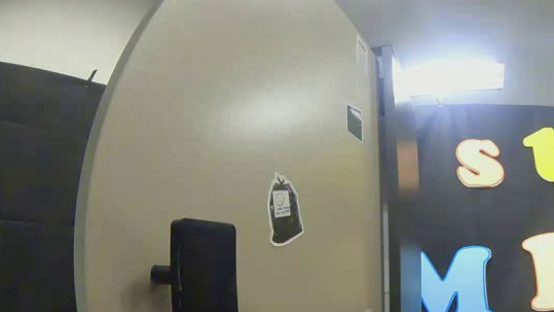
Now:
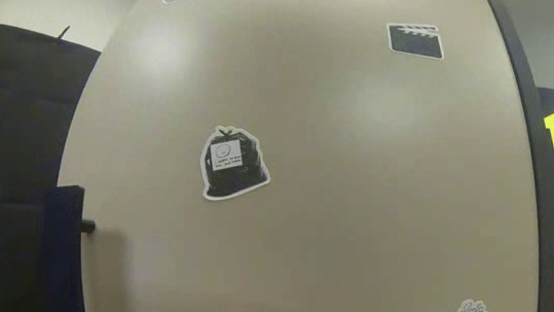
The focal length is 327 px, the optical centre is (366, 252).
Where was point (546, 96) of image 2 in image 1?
[531, 113]
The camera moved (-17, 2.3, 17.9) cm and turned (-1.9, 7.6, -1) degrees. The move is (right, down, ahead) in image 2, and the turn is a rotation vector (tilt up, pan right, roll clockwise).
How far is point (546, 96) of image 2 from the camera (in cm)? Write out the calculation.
Same point in image 1: (531, 113)
Lens distortion: too large to triangulate
Depth by eye: about 107.4 cm
